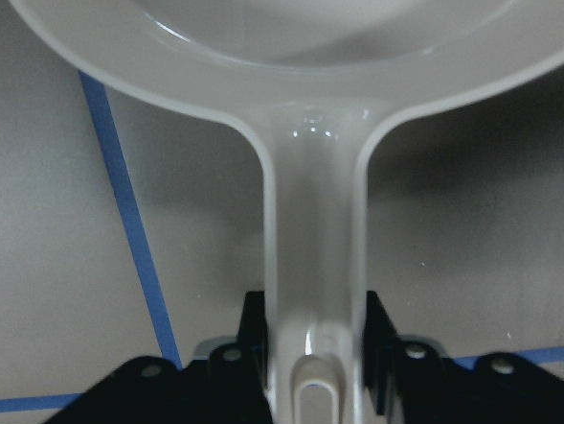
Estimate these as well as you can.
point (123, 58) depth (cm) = 15.4
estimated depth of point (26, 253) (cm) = 22.8
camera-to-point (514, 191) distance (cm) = 20.9
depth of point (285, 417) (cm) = 15.7
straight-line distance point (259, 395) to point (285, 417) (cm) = 7.9
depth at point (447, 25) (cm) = 17.3
